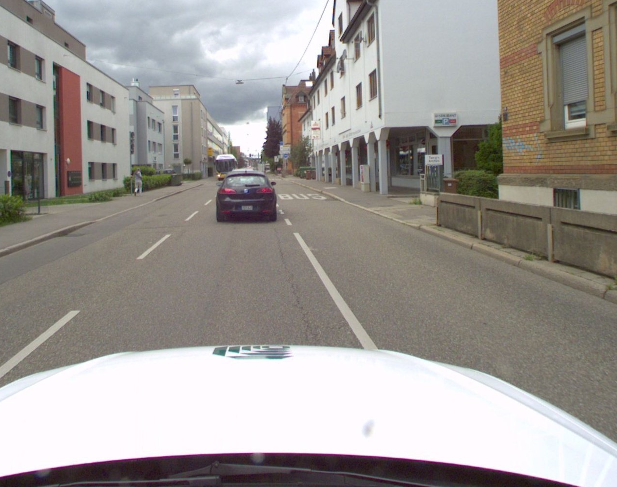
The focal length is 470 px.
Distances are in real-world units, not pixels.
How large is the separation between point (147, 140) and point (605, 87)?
163ft

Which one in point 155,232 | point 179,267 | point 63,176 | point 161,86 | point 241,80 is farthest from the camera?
point 161,86

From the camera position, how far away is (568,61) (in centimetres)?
959

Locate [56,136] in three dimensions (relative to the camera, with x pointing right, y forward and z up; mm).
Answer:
(-16060, 27480, 6541)

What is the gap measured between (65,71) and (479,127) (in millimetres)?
24828

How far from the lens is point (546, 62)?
984 centimetres

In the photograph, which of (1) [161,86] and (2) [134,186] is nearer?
(2) [134,186]

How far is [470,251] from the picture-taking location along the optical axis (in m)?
8.88

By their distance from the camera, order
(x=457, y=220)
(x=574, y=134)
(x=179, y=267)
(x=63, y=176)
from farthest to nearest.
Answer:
(x=63, y=176) > (x=457, y=220) > (x=574, y=134) > (x=179, y=267)

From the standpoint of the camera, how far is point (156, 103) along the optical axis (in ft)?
214

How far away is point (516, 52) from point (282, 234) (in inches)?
261

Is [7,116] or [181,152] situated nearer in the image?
[7,116]

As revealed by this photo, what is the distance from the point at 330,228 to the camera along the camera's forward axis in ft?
38.8

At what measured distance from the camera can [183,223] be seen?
1303cm

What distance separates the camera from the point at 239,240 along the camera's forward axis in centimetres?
969

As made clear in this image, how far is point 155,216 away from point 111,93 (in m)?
27.4

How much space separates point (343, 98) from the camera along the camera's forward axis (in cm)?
3145

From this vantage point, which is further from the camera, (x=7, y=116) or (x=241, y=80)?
(x=241, y=80)

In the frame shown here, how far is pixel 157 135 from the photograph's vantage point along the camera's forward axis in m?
56.6

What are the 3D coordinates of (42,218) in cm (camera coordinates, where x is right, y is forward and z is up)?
(-855, 1417, 73)

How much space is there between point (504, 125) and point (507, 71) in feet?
4.09

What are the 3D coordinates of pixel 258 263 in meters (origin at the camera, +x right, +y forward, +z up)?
(-0.86, 7.61, -0.29)

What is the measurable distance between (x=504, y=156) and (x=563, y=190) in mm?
2088
